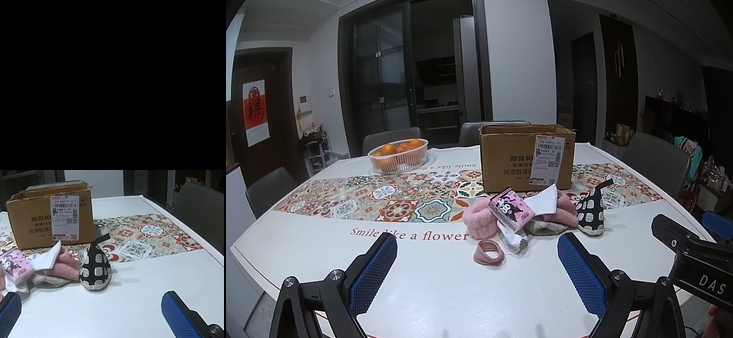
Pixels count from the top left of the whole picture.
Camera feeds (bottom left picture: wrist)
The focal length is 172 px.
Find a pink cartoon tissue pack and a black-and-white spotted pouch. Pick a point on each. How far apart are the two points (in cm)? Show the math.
Pink cartoon tissue pack: pixel (15, 266), depth ~ 31.1 cm
Black-and-white spotted pouch: pixel (96, 271), depth ~ 30.8 cm
Offset in the image plane ~ 15.8 cm
Depth offset = 31.1 - 30.8 = 0.3 cm
Distance = sqrt(offset in the image plane**2 + depth offset**2) = sqrt(15.8**2 + 0.3**2) = 15.8 cm
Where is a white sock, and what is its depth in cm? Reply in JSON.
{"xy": [48, 258], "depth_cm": 34.6}
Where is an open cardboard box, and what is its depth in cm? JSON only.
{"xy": [51, 221], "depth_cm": 43.8}
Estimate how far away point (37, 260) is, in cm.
37.7
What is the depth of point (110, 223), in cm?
59.1
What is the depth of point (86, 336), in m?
0.235
